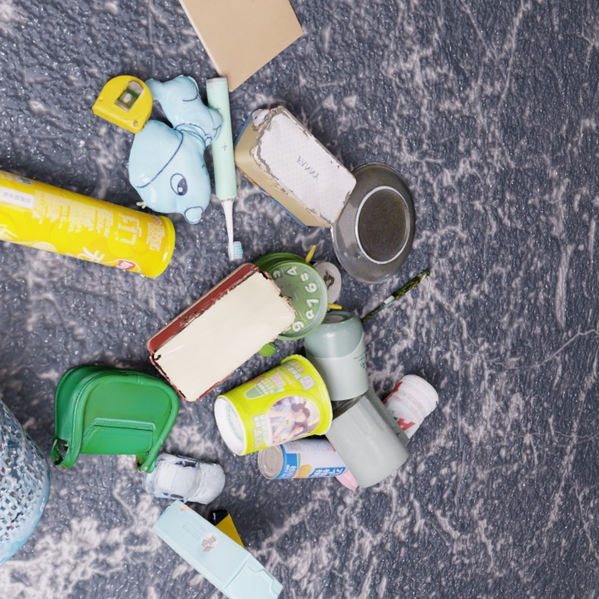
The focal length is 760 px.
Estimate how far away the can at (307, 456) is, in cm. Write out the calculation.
Endpoints: (257, 462), (340, 456)
Real size ≈ 11.6 cm
Size in the image = √((340 - 257)² + (462 - 456)²) = 83 px
Distance = focal length × real size / size in the image = 760 × 11.6 / 83 = 106.2 cm
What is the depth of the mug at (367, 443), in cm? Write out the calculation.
Endpoints: (340, 401), (389, 475)
Real size ≈ 12.5 cm
Size in the image = √((389 - 340)² + (475 - 401)²) = 89 px
Distance = focal length × real size / size in the image = 760 × 12.5 / 89 = 106.7 cm
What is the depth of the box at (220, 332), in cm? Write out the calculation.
Endpoints: (164, 378), (278, 287)
Real size ≈ 17.2 cm
Size in the image = √((278 - 164)² + (378 - 287)²) = 146 px
Distance = focal length × real size / size in the image = 760 × 17.2 / 146 = 89.5 cm
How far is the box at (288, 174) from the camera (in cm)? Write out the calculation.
Endpoints: (245, 125), (341, 213)
Real size ≈ 16.9 cm
Size in the image = √((341 - 245)² + (213 - 125)²) = 130 px
Distance = focal length × real size / size in the image = 760 × 16.9 / 130 = 98.8 cm
